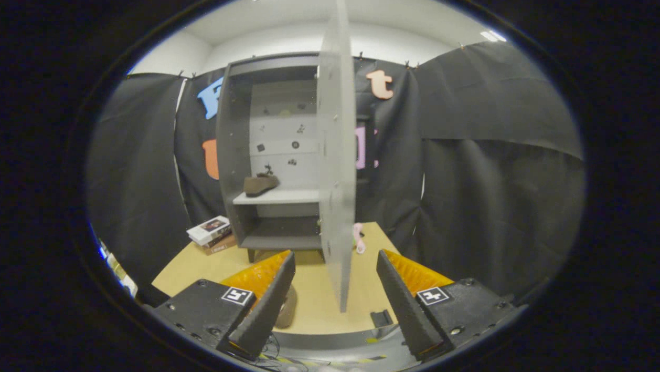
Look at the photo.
What's the depth of the spot at (x=450, y=146) in this frame? -> Estimated at 15 inches.
Depth reading at the spot at (x=466, y=171)? -> 14 inches.
Give the depth of the spot at (x=414, y=231) relative to the camera. -> It's about 23 inches away.
I'd like the distance from the camera to the spot at (x=418, y=156). -> Approximately 19 inches.
Say the depth of the spot at (x=371, y=214). -> I'd estimate 22 inches.
